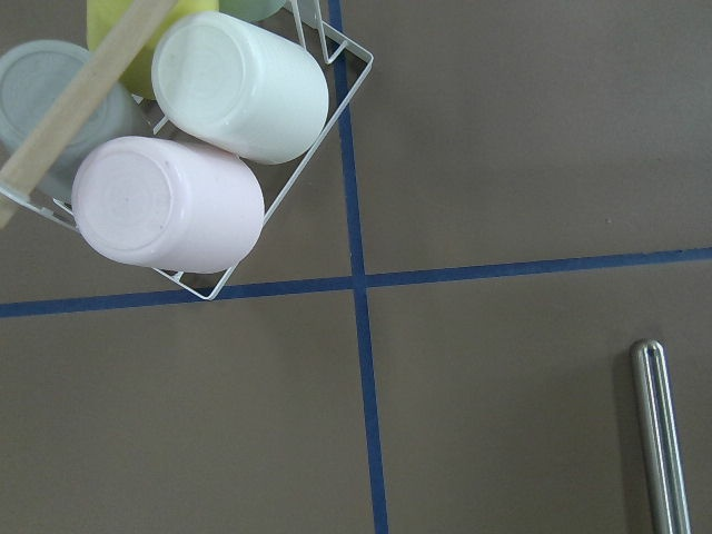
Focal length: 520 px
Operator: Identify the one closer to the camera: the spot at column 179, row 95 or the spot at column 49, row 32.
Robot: spot at column 179, row 95
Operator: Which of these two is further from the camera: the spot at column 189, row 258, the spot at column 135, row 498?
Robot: spot at column 135, row 498
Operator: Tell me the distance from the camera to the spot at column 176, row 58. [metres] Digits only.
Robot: 0.242
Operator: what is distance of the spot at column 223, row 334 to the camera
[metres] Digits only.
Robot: 0.383
